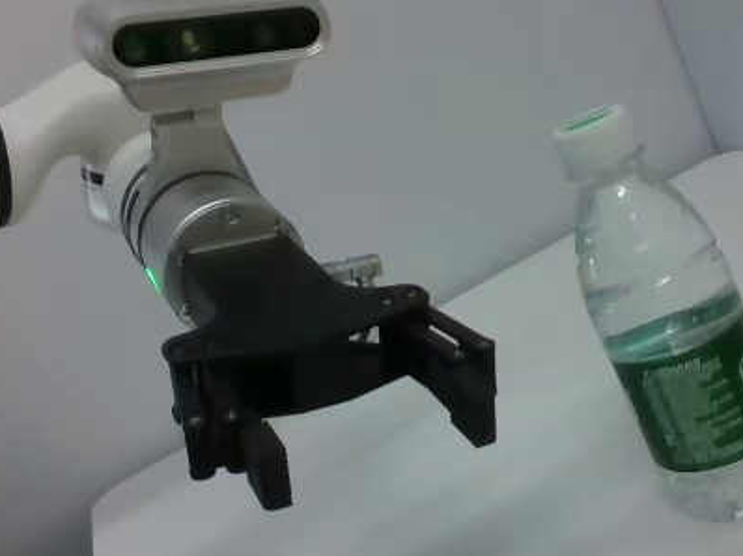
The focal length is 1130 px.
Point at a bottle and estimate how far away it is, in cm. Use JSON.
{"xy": [656, 282], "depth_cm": 44.5}
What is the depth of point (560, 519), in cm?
53.7
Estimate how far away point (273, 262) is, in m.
0.434
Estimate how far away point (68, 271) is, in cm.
83.8
